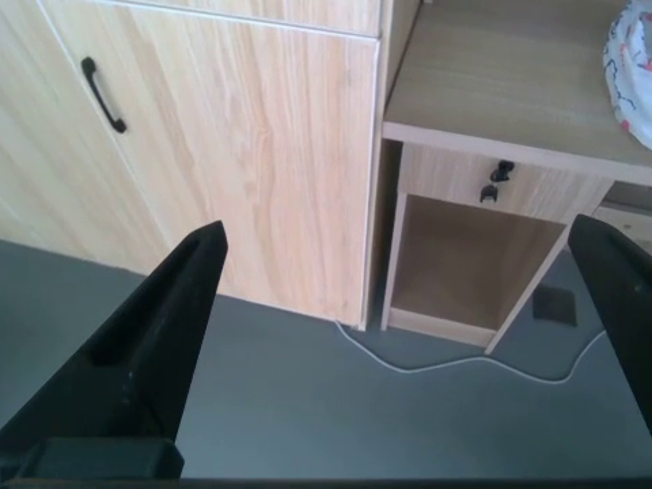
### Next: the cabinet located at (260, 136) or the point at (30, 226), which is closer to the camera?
the cabinet located at (260, 136)

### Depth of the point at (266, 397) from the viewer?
40.8 inches

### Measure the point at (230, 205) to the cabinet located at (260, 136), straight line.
7.4 inches

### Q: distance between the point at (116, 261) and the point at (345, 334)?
23.1 inches

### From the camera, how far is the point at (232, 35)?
21.1 inches

